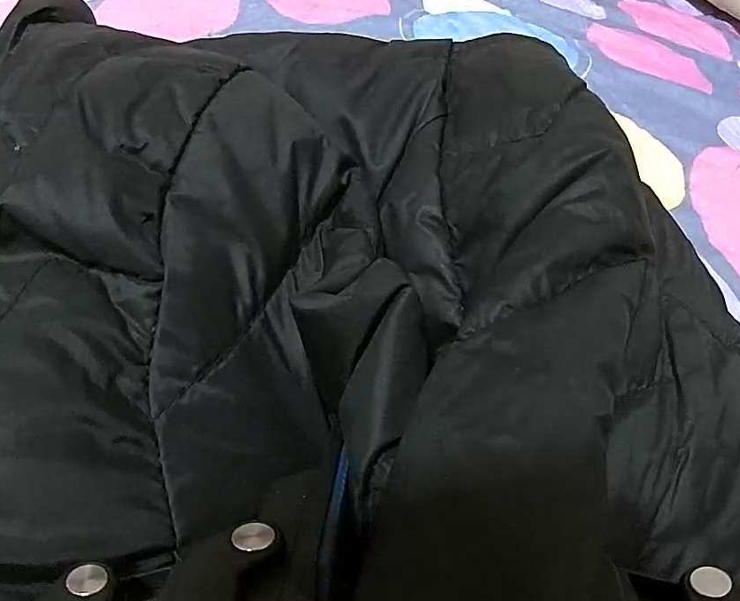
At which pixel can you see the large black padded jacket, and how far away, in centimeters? <244, 260>, 16.8 centimetres
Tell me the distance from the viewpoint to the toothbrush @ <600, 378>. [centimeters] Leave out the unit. Not in the image.
